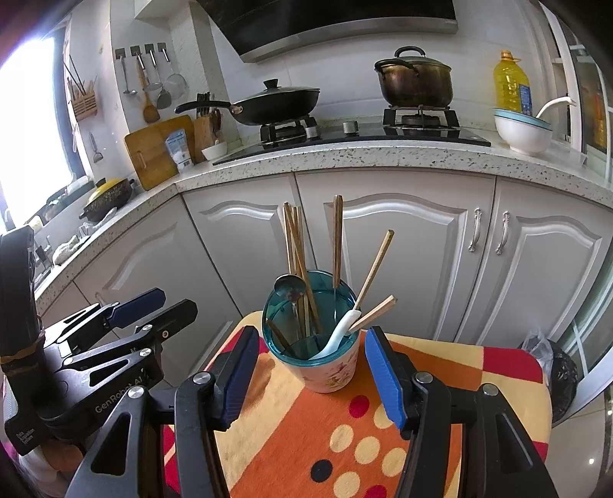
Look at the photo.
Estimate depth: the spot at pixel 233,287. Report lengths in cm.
The camera is 92 cm from the spot at pixel 233,287.
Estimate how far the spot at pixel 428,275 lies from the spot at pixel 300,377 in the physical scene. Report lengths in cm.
It comes to 42 cm.
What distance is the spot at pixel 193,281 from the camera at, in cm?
Estimated at 79 cm.
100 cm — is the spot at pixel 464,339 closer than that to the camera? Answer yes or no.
yes
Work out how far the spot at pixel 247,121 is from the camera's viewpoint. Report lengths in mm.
Its depth is about 630 mm.
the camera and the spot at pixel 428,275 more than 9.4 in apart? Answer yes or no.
yes
